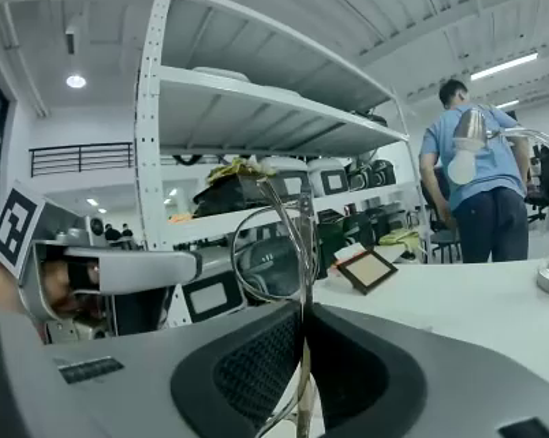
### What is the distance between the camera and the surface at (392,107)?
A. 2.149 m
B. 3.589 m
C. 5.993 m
B

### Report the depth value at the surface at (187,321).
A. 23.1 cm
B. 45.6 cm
B

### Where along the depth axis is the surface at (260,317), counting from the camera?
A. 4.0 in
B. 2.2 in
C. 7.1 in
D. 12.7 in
A

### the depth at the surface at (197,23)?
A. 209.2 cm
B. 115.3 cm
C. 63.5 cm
C

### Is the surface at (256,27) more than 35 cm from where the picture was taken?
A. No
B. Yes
B

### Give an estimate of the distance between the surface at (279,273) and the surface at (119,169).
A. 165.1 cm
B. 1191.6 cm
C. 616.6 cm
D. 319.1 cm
C

